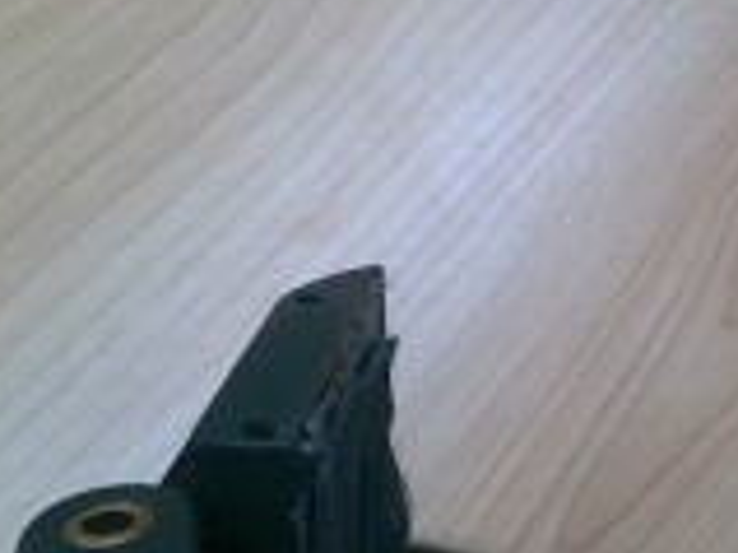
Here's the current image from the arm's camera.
Of the two, the spot at column 341, row 536 and the spot at column 466, row 146, which is closest to the camera?
A: the spot at column 341, row 536
B: the spot at column 466, row 146
A

Tell me how far into the scene the spot at column 731, row 257 sits, measured from the camera.
A: 43.1 centimetres
B: 20.3 centimetres
C: 4.5 centimetres
D: 9.6 centimetres
B

How far is the spot at column 712, row 48 from me, looking through this camera?
A: 46.0 centimetres
B: 22.3 centimetres
C: 10.8 centimetres
B

How far back from the lens is the spot at column 661, row 248?
A: 40.9 centimetres
B: 82.2 centimetres
C: 20.4 centimetres
C

What is the distance between the camera and the spot at column 712, row 309?
A: 12.0 centimetres
B: 32.9 centimetres
C: 19.9 centimetres
D: 7.3 centimetres
C

Please tell me the depth of the spot at column 735, row 104 as seen from the camera.
A: 47.8 centimetres
B: 21.8 centimetres
B

Roughly how far is the spot at column 341, row 536 from the spot at column 712, row 48 in the actual scene?
A: 34.1 centimetres
B: 126.8 centimetres
C: 17.7 centimetres
D: 65.8 centimetres
C

